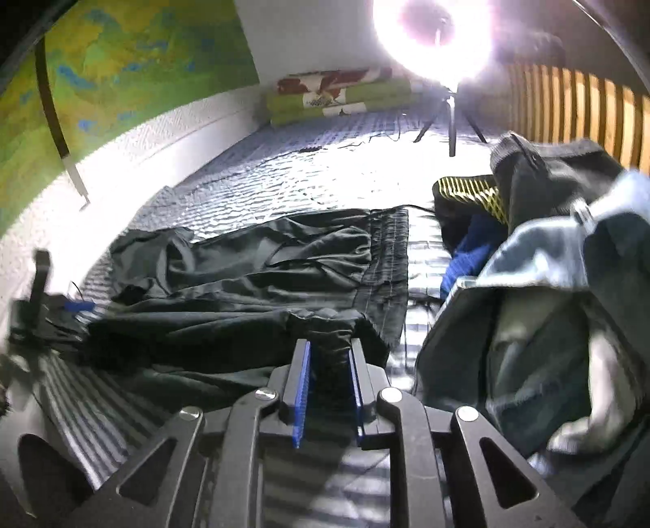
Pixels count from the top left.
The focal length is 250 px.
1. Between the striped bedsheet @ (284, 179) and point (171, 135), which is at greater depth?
Out of the striped bedsheet @ (284, 179) and point (171, 135), the one further from the camera is point (171, 135).
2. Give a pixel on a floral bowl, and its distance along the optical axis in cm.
I don't see any floral bowl in this image.
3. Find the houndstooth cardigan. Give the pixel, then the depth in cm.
I don't see a houndstooth cardigan.
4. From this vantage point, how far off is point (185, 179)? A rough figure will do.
From the lens, point (185, 179) is about 94 centimetres away.
